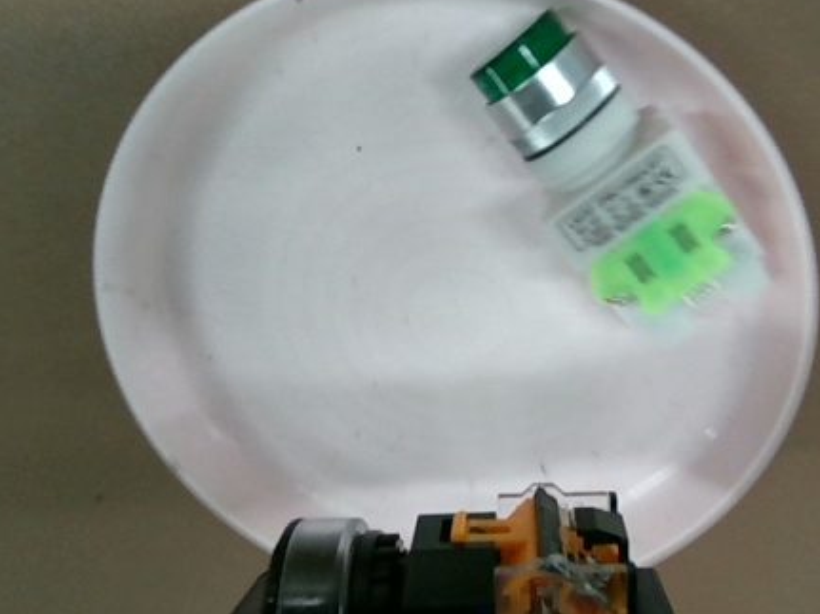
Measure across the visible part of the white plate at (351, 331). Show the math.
Real span ≈ 17.9 cm
Opposite edges: (95, 241), (814, 270)
Span in the image = √((814 - 95)² + (270 - 241)²) = 720 px
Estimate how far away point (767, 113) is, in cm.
18.3
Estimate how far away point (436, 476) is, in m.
0.233
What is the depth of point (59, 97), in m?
0.188
